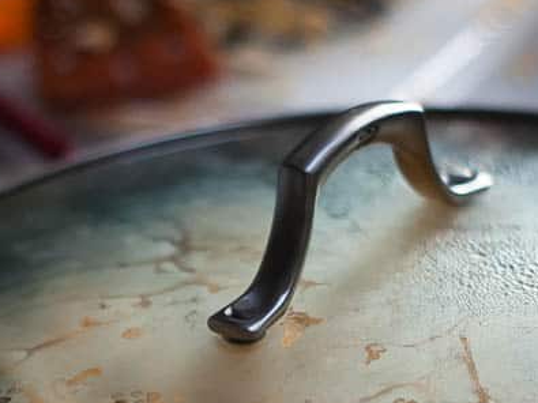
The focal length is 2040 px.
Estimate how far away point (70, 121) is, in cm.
103.4
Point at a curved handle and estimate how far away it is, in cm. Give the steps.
Pixel: (304, 203)
Edges: (209, 326), (421, 113)
Size in pixels = sqrt((421 - 209)^2 + (326 - 113)^2) = 301 px
Physical size: about 9.6 cm
Depth = focal length * physical size / size in pixels = 2040 * 9.6 / 301 = 65.1 cm
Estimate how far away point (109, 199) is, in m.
0.730
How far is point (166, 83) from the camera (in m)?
1.037
